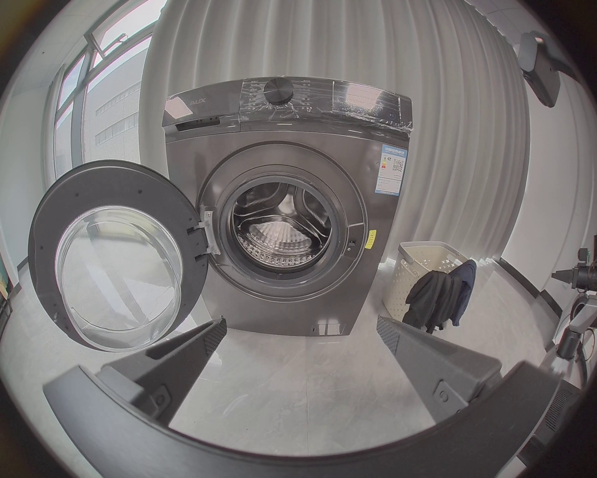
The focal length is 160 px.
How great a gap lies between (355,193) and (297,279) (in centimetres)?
29.1

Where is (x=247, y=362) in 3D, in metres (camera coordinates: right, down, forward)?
(-0.194, 0.468, 0.508)

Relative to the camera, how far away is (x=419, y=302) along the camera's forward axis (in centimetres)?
49.4

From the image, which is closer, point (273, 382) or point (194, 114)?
point (194, 114)

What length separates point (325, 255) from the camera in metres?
0.441

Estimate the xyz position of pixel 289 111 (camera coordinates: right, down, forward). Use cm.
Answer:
(-1.7, -24.9, 26.7)

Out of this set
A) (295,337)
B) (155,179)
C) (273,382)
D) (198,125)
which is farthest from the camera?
(295,337)

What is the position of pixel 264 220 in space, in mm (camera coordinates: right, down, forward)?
(-150, -80, 708)

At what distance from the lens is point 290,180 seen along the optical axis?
1.136 feet

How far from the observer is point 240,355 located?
0.532m

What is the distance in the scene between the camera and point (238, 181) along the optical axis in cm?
35.2

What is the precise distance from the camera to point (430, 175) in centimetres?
80.0

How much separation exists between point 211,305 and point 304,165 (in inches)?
22.77

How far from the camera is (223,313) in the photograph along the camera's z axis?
570 mm

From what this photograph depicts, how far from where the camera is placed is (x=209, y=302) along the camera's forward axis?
54.2 centimetres

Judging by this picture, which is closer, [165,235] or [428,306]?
[165,235]

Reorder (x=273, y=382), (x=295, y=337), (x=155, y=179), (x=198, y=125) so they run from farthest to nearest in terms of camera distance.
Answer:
(x=295, y=337) > (x=273, y=382) > (x=198, y=125) > (x=155, y=179)

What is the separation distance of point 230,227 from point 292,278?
0.237 metres

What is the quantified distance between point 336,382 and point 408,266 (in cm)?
53.6

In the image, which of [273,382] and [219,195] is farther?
[273,382]

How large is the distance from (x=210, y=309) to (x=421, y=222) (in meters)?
1.298

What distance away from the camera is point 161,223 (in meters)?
0.283

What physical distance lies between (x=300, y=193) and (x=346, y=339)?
0.644m
